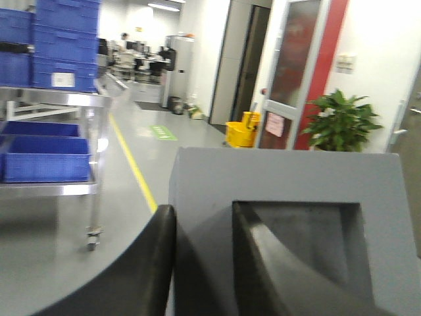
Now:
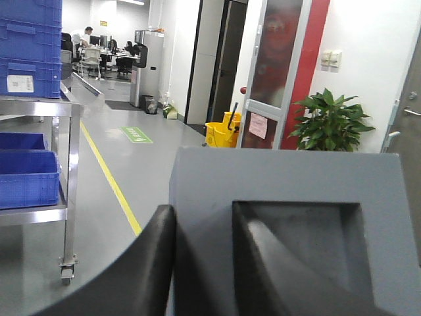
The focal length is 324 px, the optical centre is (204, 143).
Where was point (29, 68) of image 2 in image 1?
[71, 67]
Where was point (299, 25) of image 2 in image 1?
[315, 29]
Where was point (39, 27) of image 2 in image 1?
[77, 33]
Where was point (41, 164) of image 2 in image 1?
[75, 147]
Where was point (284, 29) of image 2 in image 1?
[303, 33]
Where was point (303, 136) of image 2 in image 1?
[314, 133]
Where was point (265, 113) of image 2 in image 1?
[281, 113]
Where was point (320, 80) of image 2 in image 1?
[335, 81]
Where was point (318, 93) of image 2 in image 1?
[331, 94]
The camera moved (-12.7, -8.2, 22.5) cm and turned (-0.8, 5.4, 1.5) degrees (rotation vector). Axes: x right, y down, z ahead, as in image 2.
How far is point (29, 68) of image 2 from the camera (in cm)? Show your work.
Same point in image 1: (71, 67)
Lens distortion: small
With the camera's turn undone = (71, 67) rotated by (0.8, -5.4, -1.5) degrees = (31, 63)
Disparity in y = 63 - 68 = -5 px, too small to triangulate
Depth by eye: about 137.8 cm
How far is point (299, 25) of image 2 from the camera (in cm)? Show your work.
Same point in image 1: (315, 29)
Lens distortion: small
With the camera's turn undone = (315, 29) rotated by (0.8, -5.4, -1.5) degrees = (279, 25)
Disparity in x = 279 - 299 = -20 px
Pixels from centre = 279 - 204 = 75 px
Depth = (focal length * move right - pixels from centre * move ahead) / disparity = (324 * (-12.7) - 75 * 22.5) / (-20) = (-4114.8 - 1687.5) / (-20) = -5802.3 / (-20) = 290.1 cm
